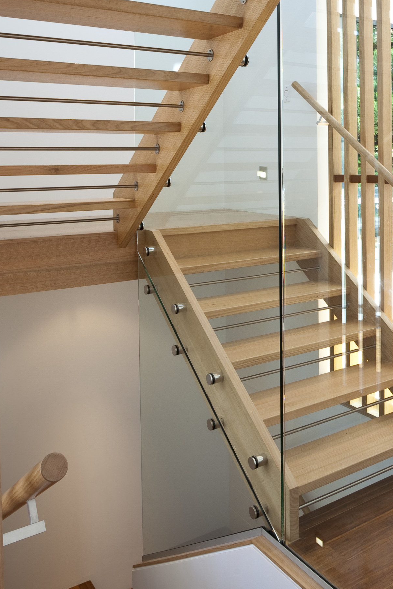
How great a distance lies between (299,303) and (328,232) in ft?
0.98

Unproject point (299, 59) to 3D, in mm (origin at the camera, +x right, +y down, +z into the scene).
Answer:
(349, -808, 2037)

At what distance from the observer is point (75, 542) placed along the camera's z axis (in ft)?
14.2

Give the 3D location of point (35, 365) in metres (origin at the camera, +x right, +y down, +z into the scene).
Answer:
(-0.92, 0.38, 3.97)

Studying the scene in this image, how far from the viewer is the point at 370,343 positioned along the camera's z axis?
6.96ft

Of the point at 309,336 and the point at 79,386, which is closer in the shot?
the point at 309,336

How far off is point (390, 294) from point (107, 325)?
246 centimetres

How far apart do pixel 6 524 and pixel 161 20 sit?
126 inches

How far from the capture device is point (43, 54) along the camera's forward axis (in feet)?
11.6

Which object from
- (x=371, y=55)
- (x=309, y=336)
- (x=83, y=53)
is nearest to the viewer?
(x=371, y=55)

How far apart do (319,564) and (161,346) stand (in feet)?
5.28

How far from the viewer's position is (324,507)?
7.85 feet

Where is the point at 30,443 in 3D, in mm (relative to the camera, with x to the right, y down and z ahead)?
(-934, 813, 4037)

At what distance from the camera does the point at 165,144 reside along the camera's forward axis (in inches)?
114

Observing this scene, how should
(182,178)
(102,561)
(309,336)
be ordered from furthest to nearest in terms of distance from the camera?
(102,561) > (182,178) > (309,336)

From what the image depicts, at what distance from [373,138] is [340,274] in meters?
0.50

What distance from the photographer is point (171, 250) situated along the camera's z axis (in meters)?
3.25

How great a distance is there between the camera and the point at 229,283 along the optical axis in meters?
3.04

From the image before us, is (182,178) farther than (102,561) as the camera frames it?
No

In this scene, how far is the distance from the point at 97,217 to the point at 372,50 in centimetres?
217

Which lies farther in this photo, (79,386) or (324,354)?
(79,386)

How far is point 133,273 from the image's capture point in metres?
3.76

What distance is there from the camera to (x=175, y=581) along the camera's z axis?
3.50m
